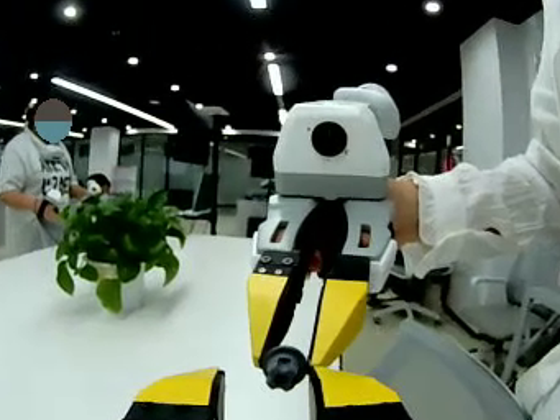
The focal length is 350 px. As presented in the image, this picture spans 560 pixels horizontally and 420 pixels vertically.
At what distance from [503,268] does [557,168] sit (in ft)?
6.61

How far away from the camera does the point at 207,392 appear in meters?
0.09

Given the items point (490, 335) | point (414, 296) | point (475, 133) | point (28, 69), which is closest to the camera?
point (490, 335)

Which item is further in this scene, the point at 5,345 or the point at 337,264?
the point at 5,345

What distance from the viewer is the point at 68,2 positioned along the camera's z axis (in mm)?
2628

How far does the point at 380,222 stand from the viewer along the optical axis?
210 mm

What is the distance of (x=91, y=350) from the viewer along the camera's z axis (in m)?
0.56

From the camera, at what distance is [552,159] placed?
0.918ft

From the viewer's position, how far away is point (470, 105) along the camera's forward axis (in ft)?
8.47

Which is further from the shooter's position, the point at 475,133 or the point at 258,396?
the point at 475,133

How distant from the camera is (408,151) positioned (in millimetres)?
5201

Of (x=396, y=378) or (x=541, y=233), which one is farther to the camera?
(x=396, y=378)

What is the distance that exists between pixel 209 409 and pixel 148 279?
1063mm

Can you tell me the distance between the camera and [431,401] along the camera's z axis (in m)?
0.35

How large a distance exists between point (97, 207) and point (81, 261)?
0.13m

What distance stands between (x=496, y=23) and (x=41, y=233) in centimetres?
331.1

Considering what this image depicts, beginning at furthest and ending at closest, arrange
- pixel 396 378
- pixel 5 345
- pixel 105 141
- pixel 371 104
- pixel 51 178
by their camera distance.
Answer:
pixel 105 141
pixel 51 178
pixel 5 345
pixel 396 378
pixel 371 104

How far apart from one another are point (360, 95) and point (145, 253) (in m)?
0.65

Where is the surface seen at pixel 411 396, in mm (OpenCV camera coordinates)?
(173, 237, 377)

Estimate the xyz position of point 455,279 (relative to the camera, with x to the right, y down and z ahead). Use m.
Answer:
(1.336, 0.513, 2.351)

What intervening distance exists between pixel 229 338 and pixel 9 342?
47.7 cm

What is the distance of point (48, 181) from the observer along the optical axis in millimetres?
1439

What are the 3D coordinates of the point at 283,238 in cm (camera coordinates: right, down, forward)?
(0.2, 1.7, 20.7)
